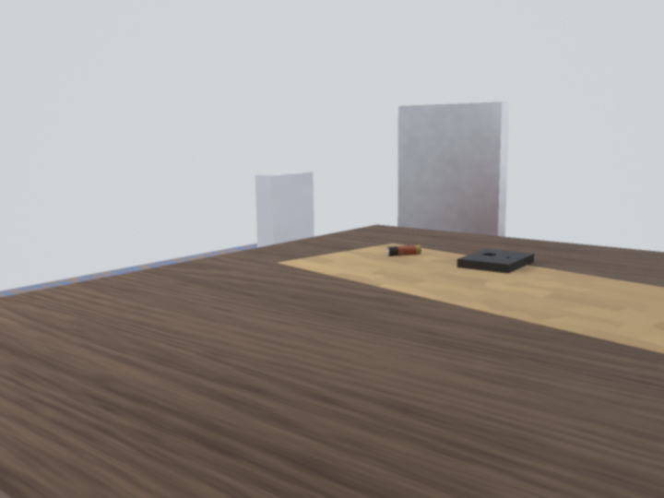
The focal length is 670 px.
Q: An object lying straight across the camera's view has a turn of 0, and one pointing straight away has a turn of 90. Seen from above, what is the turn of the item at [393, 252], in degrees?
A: ~14 degrees.
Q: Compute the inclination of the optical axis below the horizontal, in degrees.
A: ~10 degrees.
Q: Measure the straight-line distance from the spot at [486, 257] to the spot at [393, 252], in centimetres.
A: ~14.2 centimetres.
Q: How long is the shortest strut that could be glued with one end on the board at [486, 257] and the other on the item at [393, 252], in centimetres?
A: ~8.4 centimetres.
